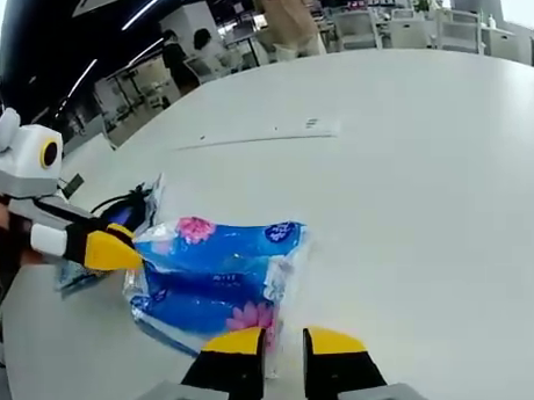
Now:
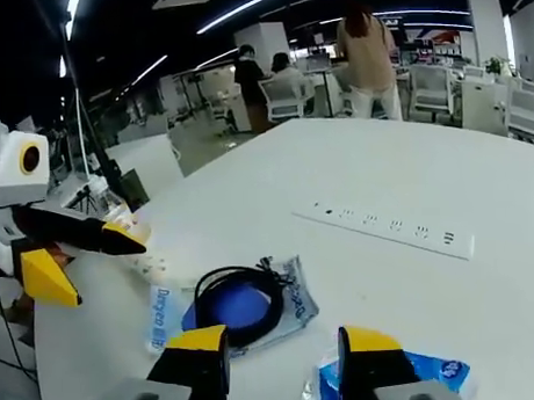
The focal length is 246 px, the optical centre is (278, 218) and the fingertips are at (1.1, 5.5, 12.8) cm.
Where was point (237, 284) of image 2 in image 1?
[120, 208]
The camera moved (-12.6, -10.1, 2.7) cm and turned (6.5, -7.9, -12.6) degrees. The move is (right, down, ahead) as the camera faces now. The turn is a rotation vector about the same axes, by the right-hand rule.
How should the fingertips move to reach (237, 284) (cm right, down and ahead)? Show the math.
Match in image 1: (120, 208)
Lens distortion: too large to triangulate
Depth by eye ≈ 29.6 cm
Right of the camera ≈ -5.2 cm
Down from the camera ≈ 8.3 cm
Offset = (right, down, depth) - fingertips = (-5.2, 8.3, 29.6) - (1.1, 5.5, 12.8) = (-6.3, 2.8, 16.8) cm
Would the fingertips close on that exact spot? no
